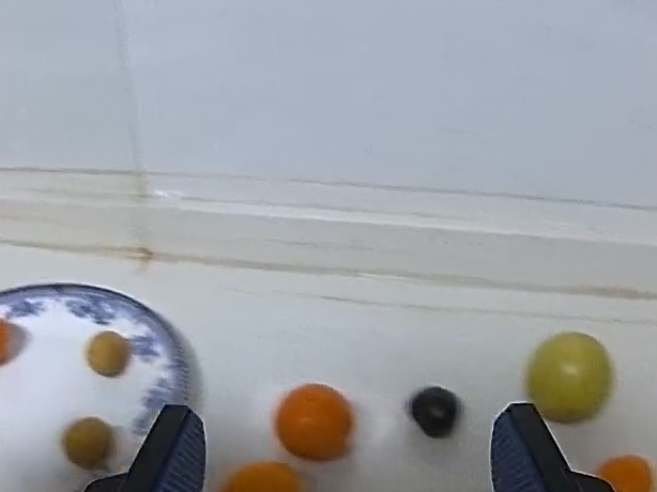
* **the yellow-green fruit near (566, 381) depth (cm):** 32.1
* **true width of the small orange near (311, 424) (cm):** 3.8
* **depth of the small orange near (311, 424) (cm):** 31.0
